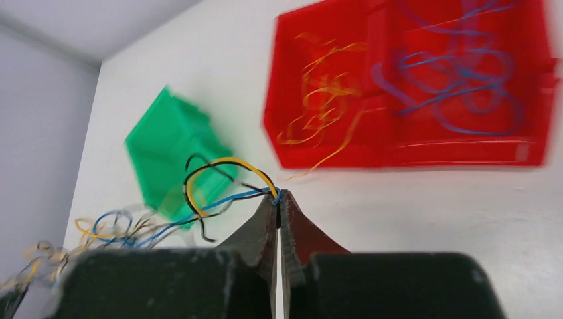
What's the spatial distance between point <329, 118> and point <549, 136>, in inches? Leave out the unit. 8.0
How much distance lies between point <427, 246> and point <64, 220>, point to point, in inches? Leave out the unit. 32.7
how far away is point <494, 113> from point <65, 161>
Answer in inches. Leave out the unit. 35.6
Guess how far point <329, 118> is from the lens. Answer in inches. Leave out the unit. 13.9
Which of point <64, 220> or point <510, 75> is the shorter distance from the camera? point <510, 75>
